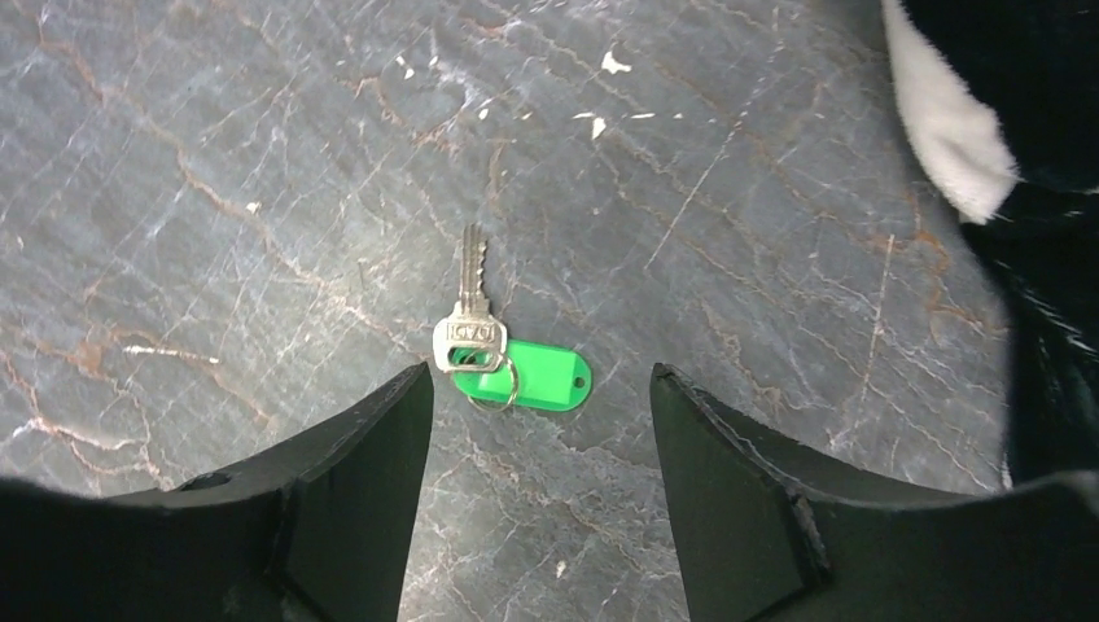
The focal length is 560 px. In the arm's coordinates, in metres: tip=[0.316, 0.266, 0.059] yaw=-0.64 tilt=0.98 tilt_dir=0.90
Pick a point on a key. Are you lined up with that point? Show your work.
Key: at (513, 372)
Where the gripper would land if lowered straight down: (535, 373)
Error right in the image ~ -0.008 m
Error up in the image ~ 0.000 m
Image right, in the arm's axes = (cos(yaw), sin(yaw)) = (cos(-0.64), sin(-0.64)) = (0.802, -0.597)
Image up, in the arm's axes = (-sin(yaw), cos(yaw)) = (0.597, 0.802)
Move = error right * image right + error up * image up = -0.008 * (0.802, -0.597) + 0.000 * (0.597, 0.802) = (-0.006, 0.005) m
Target = tip + move = (0.316, 0.266) + (-0.006, 0.005) = (0.310, 0.271) m
Length of the move = sqrt((-0.006)**2 + 0.005**2) = 0.008 m
Lined up (within 0.02 m)? 0.008 < 0.02, so yes
